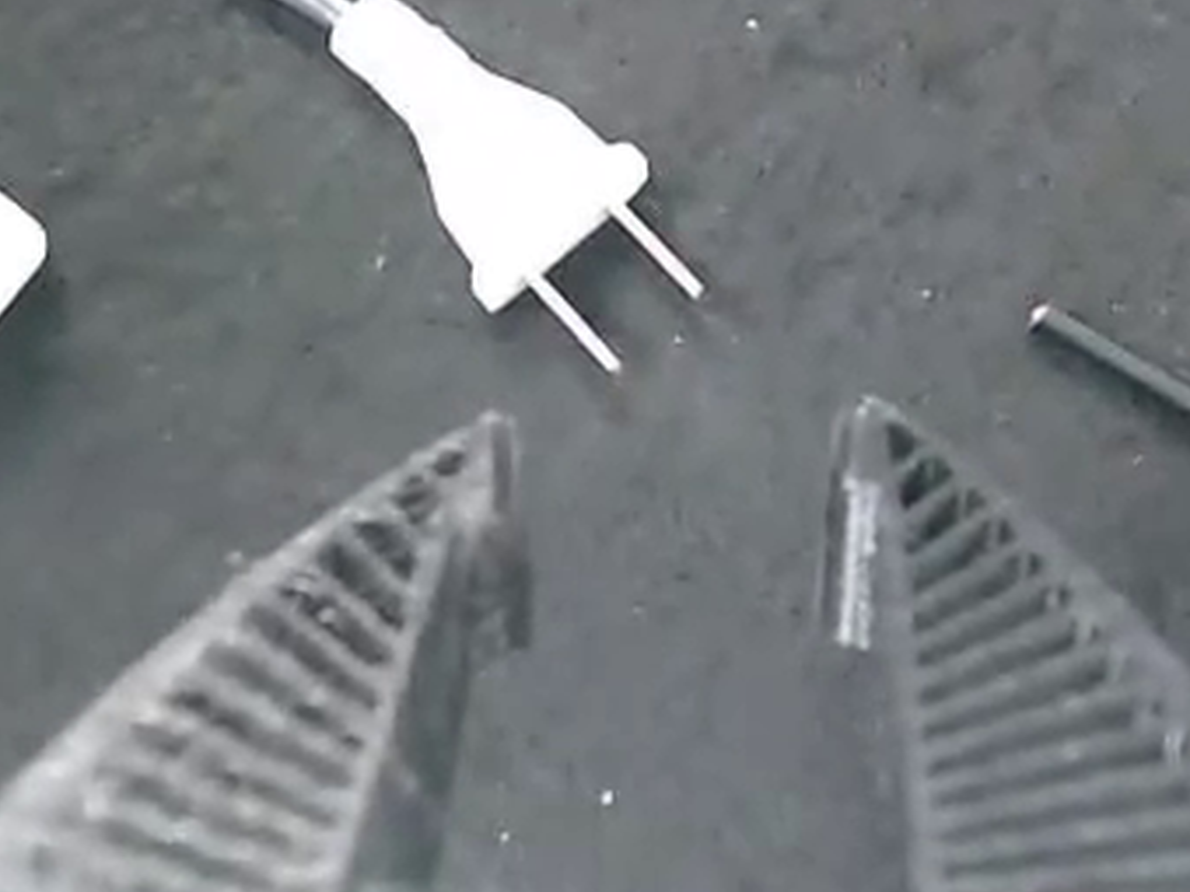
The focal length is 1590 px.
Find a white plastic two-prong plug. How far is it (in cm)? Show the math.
Position in the image: (523, 173)
Edges: (462, 249), (555, 100)
Size in the image = sqrt((555 - 462)**2 + (249 - 100)**2) = 176 px
True size ~ 2.0 cm
Depth = focal length * true size / size in the image = 1590 * 2.0 / 176 = 18.1 cm
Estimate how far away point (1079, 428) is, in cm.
18.6
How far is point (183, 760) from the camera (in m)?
0.091
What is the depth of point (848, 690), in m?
0.179
